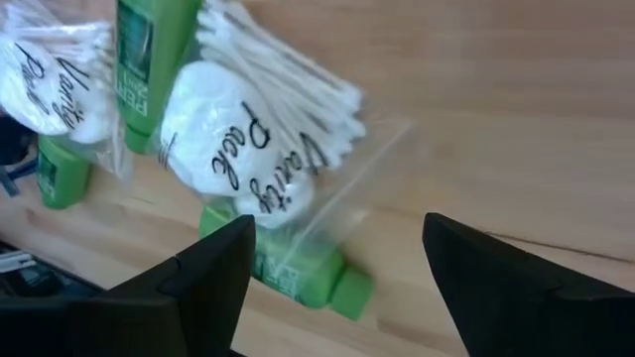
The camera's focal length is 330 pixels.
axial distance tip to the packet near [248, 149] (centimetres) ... 3.9
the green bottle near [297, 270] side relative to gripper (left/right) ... left
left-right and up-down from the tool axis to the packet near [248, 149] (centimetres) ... left by 3.9 and up by 1.8
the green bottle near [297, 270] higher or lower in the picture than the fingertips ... lower
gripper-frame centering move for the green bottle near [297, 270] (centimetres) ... left by 2.0 and down by 4.2
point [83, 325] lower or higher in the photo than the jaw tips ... lower
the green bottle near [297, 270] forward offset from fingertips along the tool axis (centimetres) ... 3.7
